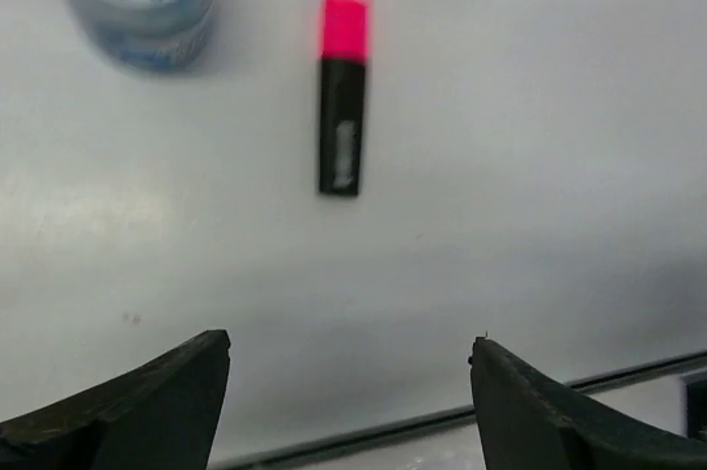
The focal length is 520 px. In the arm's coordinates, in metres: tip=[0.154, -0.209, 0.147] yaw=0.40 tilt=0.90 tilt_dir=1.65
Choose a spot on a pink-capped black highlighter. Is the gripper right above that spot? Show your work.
Pink-capped black highlighter: pixel (345, 43)
Spot straight below the gripper: (262, 307)
Error right in the image ≈ 0.040 m
Error up in the image ≈ 0.141 m
Image right, in the arm's axes = (cos(yaw), sin(yaw)) = (cos(0.40), sin(0.40)) = (0.921, 0.389)
Image up, in the arm's axes = (-sin(yaw), cos(yaw)) = (-0.389, 0.921)
Move = error right * image right + error up * image up = 0.040 * (0.921, 0.389) + 0.141 * (-0.389, 0.921) = (-0.018, 0.145) m
New position = tip + move = (0.154, -0.209) + (-0.018, 0.145) = (0.136, -0.064) m
Length of the move = sqrt((-0.018)^2 + 0.145^2) = 0.146 m
Lined up (within 0.02 m)? 0.146 >= 0.02, so no
